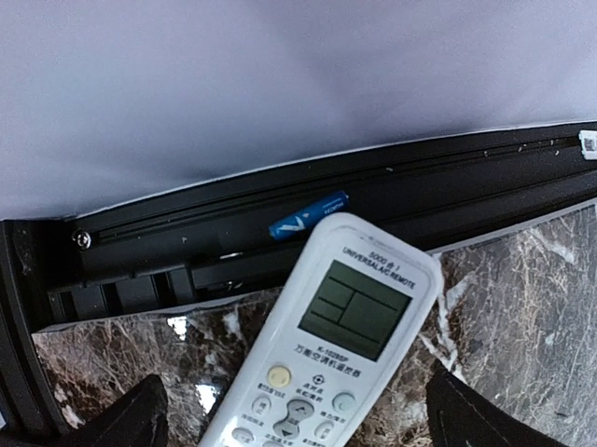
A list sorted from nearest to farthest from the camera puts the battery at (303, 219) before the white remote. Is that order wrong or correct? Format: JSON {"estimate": "wrong"}
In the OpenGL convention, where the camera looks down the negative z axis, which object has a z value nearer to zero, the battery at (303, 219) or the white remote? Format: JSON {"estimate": "the white remote"}
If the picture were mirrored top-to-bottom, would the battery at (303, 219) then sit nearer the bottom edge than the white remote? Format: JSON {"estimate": "yes"}
